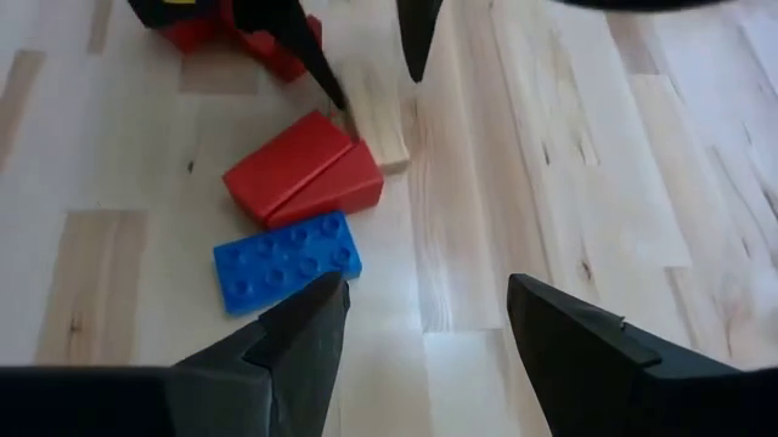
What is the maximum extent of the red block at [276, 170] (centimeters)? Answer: about 6.2 centimetres
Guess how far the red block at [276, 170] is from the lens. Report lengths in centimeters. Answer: about 19.1 centimetres
